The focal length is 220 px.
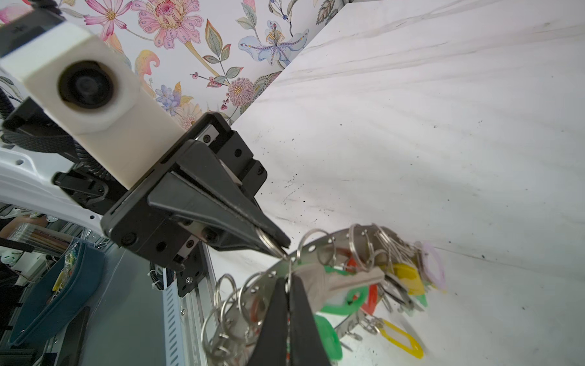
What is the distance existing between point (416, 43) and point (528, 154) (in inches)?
11.22

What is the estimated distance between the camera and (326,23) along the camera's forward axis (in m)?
0.718

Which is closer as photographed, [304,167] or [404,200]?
[404,200]

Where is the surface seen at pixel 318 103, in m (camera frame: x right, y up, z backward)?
(0.058, 0.174, -0.493)

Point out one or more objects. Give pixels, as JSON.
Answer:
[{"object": "keys", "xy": [346, 280]}]

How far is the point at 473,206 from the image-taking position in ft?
0.837

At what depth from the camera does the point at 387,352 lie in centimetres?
23.8

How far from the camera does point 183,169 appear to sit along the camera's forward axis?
0.128 metres

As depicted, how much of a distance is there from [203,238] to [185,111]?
2.005 ft

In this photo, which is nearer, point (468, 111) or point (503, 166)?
point (503, 166)

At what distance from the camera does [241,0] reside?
571mm

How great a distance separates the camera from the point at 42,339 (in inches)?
23.01

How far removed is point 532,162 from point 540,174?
0.58 inches

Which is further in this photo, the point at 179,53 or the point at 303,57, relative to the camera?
the point at 303,57

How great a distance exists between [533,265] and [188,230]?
0.301 meters

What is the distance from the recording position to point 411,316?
0.241m

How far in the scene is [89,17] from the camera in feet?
1.477

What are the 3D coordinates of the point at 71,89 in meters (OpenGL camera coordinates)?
(-0.091, 0.036, -0.084)
